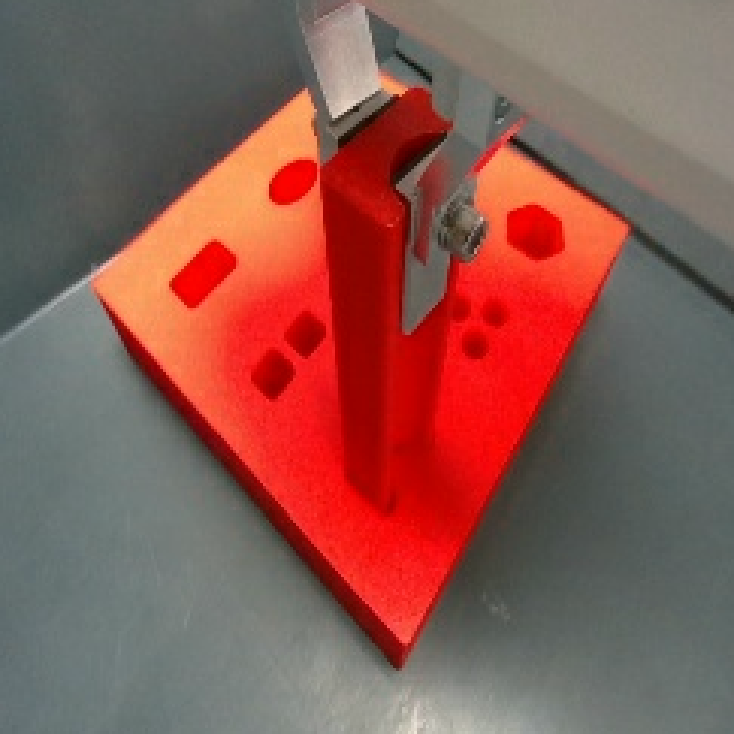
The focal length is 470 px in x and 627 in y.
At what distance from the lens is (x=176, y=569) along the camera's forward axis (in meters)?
0.249

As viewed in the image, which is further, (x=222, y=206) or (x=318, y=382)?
(x=222, y=206)

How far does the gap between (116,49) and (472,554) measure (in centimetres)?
32.4

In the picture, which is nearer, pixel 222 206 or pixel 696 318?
pixel 222 206

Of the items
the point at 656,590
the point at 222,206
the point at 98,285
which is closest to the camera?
the point at 656,590

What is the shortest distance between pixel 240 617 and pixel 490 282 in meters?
0.191

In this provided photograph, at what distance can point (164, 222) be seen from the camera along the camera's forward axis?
0.289 meters

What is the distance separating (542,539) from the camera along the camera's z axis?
0.838 ft

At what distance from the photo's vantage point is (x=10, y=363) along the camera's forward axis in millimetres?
305

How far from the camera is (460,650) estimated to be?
232mm

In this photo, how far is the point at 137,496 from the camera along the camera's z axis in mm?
267

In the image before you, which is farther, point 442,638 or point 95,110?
point 95,110

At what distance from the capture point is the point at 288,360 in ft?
0.804

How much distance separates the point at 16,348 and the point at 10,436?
0.171 feet

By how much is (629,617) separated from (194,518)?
0.764 feet

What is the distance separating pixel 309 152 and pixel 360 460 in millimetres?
184

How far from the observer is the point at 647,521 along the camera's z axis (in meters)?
0.259

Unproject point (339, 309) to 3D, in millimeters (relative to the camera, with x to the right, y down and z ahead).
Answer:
(-8, -14, 148)

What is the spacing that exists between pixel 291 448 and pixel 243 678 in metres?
0.088

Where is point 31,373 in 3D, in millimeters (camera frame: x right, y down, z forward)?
(-217, 3, 302)

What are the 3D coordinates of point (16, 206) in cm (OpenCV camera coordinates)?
(-22.4, -7.7, 29.8)

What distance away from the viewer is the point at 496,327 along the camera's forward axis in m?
0.254

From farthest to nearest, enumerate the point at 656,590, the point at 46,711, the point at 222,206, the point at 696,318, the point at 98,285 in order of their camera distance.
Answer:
the point at 696,318, the point at 222,206, the point at 98,285, the point at 656,590, the point at 46,711
